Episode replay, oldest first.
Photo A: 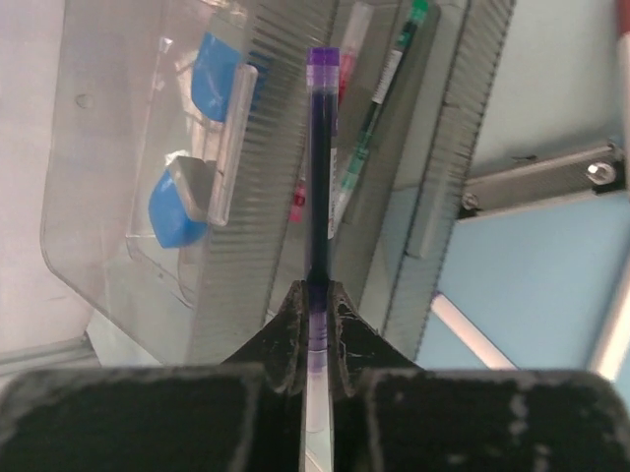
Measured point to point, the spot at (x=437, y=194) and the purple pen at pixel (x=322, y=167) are 8.7 cm apart.
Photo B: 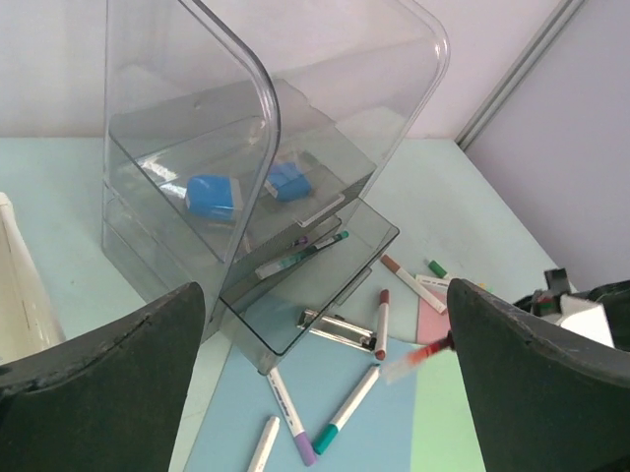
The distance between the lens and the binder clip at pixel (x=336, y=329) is 50.7 cm.
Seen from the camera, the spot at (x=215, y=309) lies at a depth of 37.7 cm.
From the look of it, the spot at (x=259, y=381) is 44.3 cm from the camera.
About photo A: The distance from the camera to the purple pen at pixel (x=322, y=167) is 12.6 cm.
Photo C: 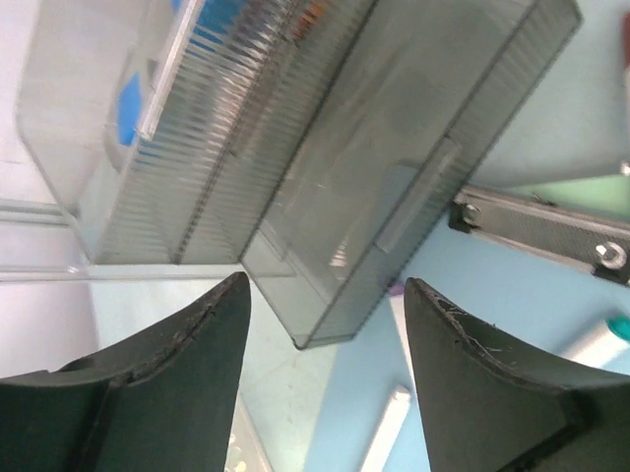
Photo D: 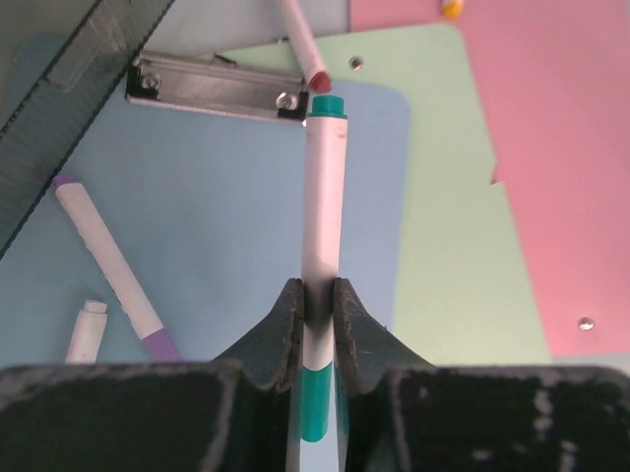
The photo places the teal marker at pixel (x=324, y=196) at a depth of 13.6 cm.
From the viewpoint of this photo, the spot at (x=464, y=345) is 24.1 cm away.
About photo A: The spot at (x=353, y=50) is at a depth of 25.3 cm.
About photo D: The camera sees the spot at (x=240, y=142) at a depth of 23.6 cm.
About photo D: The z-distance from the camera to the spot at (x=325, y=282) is 13.9 cm.
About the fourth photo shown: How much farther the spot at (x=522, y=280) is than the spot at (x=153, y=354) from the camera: 4.0 cm.
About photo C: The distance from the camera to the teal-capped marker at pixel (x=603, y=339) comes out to 19.3 cm.
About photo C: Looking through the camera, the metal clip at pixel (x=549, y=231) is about 21.0 cm away.
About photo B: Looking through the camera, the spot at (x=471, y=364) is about 12.2 cm away.
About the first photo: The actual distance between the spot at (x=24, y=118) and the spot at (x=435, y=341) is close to 42.7 cm.
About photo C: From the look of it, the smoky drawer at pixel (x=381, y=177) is 29.4 cm from the camera.
